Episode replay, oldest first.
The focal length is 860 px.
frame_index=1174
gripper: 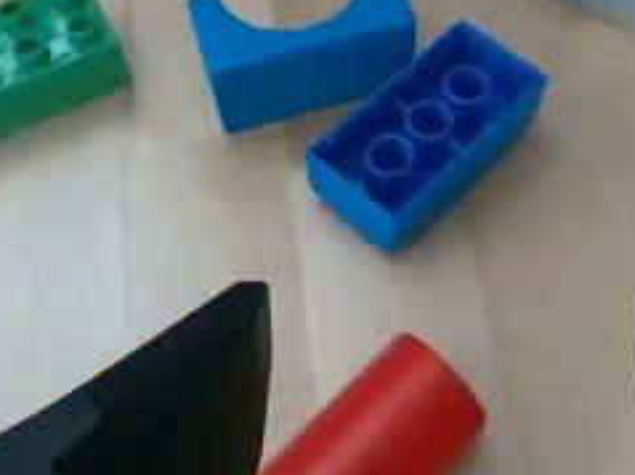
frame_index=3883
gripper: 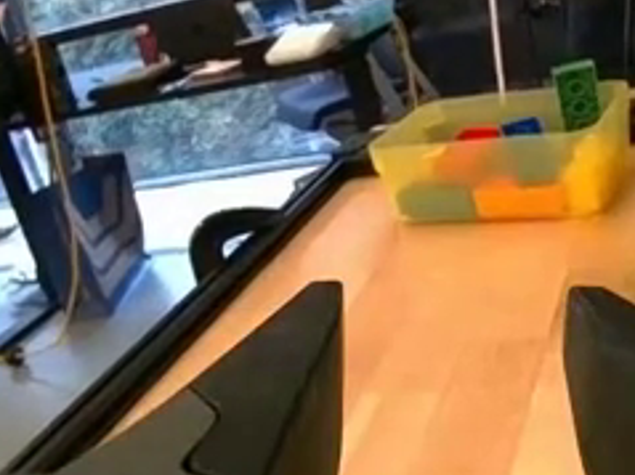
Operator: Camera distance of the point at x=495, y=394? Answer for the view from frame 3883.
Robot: ~44.1 cm
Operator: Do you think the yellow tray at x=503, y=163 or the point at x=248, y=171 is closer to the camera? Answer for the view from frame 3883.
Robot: The yellow tray at x=503, y=163
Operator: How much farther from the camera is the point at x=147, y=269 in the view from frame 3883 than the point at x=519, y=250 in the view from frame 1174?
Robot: 316.4 cm
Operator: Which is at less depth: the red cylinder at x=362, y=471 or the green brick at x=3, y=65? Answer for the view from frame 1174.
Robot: The red cylinder
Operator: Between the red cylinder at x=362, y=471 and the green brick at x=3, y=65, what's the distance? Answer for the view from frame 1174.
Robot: ~15.6 cm
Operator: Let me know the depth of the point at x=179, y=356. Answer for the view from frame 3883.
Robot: ~57.9 cm
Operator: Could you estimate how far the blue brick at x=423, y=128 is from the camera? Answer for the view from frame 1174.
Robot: ~23.4 cm
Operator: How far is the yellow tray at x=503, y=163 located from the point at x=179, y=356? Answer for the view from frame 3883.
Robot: ~26.3 cm
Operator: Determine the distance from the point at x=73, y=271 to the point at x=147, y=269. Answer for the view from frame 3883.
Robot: ~35.7 cm
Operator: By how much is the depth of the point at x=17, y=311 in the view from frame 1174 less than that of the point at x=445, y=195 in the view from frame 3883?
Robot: 42.2 cm
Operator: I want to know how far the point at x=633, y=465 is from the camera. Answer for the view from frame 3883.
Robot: ~8.4 cm
